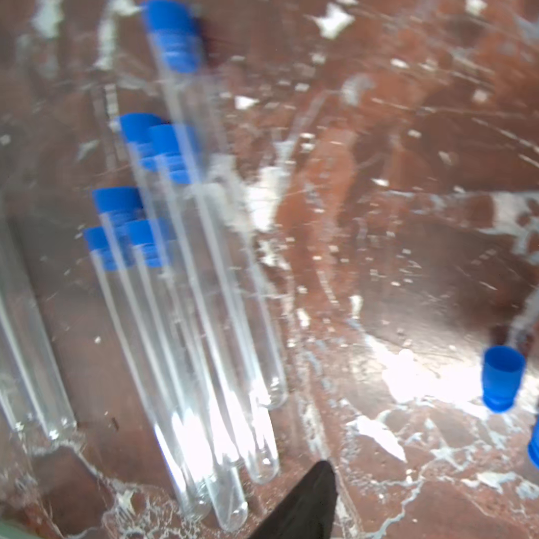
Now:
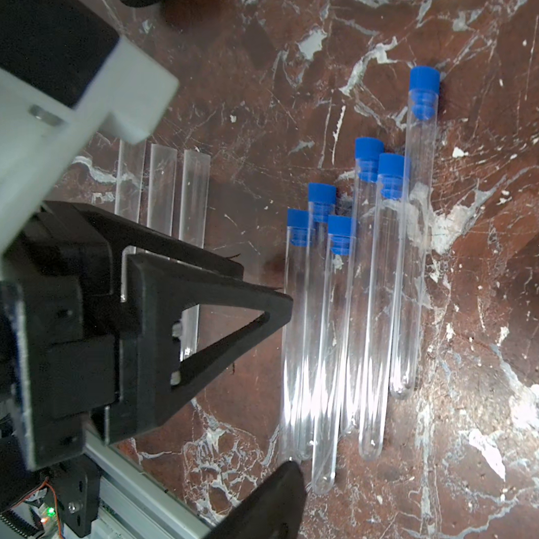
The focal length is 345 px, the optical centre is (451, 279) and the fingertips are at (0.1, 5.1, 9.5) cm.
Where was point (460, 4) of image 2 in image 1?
out of view
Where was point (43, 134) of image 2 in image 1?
out of view
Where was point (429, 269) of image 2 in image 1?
[260, 253]
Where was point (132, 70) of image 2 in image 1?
out of view
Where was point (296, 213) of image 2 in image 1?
[93, 233]
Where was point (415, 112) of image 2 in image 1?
[170, 64]
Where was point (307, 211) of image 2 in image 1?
[103, 226]
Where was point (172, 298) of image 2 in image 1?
out of view
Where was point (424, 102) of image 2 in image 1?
[174, 47]
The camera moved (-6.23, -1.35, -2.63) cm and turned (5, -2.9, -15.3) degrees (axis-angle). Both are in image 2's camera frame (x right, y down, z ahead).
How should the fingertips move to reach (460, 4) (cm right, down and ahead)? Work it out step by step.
Match in image 1: out of view, so can't triangulate
Depth ≈ 17.3 cm
Right of the camera ≈ 0.5 cm
Down from the camera ≈ -12.9 cm
From the fingertips = (right, down, depth) - fingertips = (0.5, -12.9, 17.3) - (0.1, 5.1, 9.5) = (0.4, -18.0, 7.8) cm
Between the fingers? no
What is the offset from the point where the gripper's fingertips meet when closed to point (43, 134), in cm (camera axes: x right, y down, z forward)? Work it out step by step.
Match in image 1: out of view, so can't triangulate
Depth ≈ 11.4 cm
Right of the camera ≈ -13.6 cm
Down from the camera ≈ -4.5 cm
From the fingertips = (right, down, depth) - fingertips = (-13.6, -4.5, 11.4) - (0.1, 5.1, 9.5) = (-13.7, -9.6, 1.9) cm
Between the fingers? no
